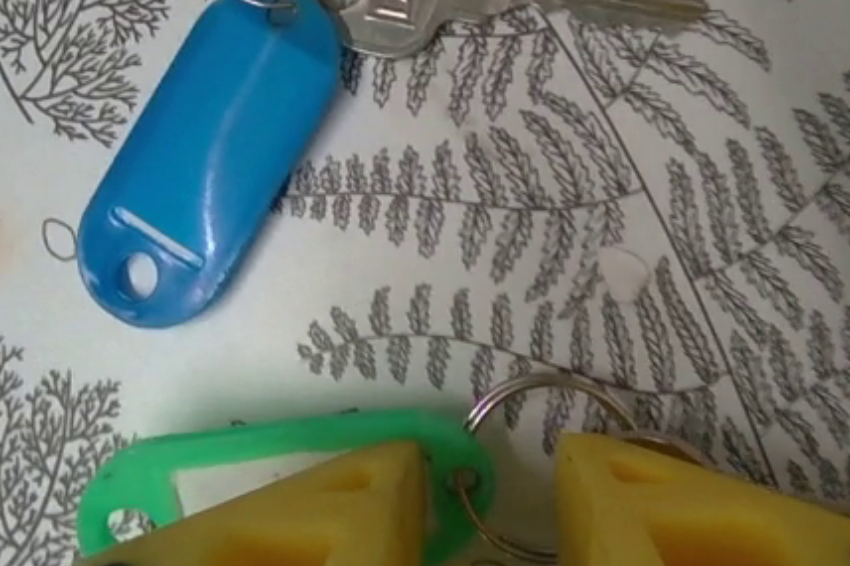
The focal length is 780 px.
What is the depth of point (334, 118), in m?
0.103
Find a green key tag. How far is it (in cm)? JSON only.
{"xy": [136, 481], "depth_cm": 9.7}
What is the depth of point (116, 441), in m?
0.101
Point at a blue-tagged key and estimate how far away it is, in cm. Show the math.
Position in the image: (233, 114)
Edge pixels: (142, 114), (278, 192)
Size in the image = sqrt((278 - 142)**2 + (192 - 114)**2) = 157 px
Real size ~ 2.1 cm
Distance from the camera = focal length * real size / size in the image = 780 * 2.1 / 157 = 10.4 cm
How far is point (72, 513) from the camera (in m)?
0.100
